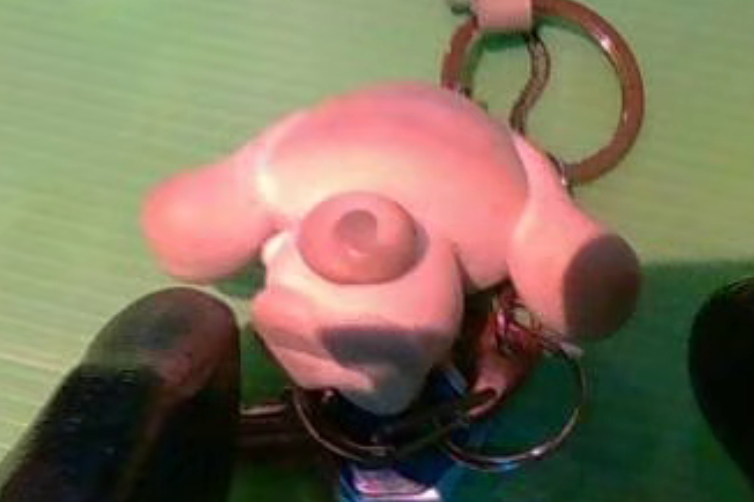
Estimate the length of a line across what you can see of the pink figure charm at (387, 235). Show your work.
Real size ≈ 3.0 cm
Edges: (338, 99), (434, 364)
Apparent size = √((434 − 338)² + (364 − 99)²) = 282 px
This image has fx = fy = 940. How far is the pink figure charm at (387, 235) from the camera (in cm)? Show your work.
Depth = focal length × real size / apparent size = 940 × 3.0 / 282 = 10.0 cm
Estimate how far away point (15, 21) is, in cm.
13.6
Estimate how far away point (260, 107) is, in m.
0.13
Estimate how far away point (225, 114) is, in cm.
12.8
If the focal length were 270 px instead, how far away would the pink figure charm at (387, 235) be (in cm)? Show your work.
Depth = focal length × real size / apparent size = 270 × 3.0 / 282 = 2.9 cm
